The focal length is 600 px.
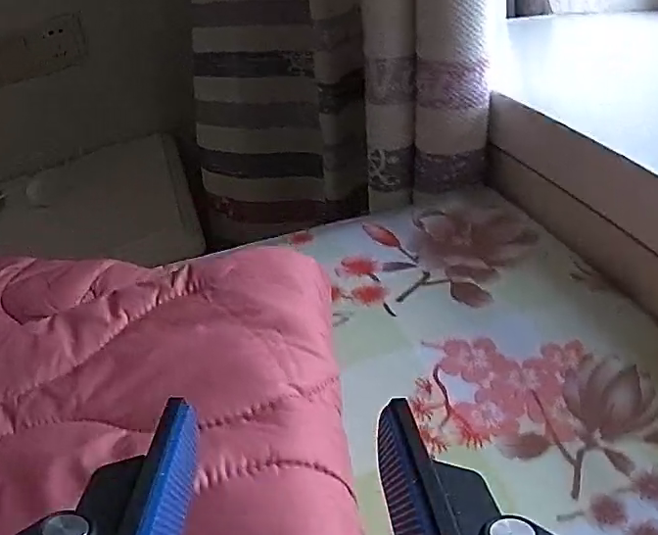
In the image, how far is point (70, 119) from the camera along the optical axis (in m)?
0.935

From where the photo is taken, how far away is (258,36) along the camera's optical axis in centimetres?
66.1

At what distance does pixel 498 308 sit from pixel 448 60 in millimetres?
149

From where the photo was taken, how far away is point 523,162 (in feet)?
1.151

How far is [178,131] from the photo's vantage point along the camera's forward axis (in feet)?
3.323

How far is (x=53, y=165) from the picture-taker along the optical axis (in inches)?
37.58

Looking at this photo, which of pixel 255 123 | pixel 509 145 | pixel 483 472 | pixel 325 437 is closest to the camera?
pixel 325 437

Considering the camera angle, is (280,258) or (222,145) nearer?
(280,258)

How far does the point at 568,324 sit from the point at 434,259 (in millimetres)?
88

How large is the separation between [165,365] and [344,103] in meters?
0.398

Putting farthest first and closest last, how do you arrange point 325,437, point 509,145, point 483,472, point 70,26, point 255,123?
1. point 70,26
2. point 255,123
3. point 509,145
4. point 483,472
5. point 325,437

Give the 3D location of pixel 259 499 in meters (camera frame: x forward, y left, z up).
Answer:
(0.157, 0.018, -0.064)

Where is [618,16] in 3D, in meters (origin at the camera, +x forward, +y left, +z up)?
(0.550, -0.311, 0.264)

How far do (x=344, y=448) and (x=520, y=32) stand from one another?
438 mm

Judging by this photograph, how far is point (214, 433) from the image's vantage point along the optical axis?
6.95 inches

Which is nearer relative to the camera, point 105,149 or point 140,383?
point 140,383

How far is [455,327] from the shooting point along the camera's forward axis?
28.5cm

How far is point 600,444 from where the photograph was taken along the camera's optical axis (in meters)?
0.215

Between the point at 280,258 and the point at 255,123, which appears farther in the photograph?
the point at 255,123

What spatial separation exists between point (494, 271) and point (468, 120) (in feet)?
0.327

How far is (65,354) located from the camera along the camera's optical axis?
0.712 feet

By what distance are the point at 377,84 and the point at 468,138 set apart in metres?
0.066

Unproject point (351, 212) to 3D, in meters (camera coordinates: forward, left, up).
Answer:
(0.606, -0.022, 0.055)
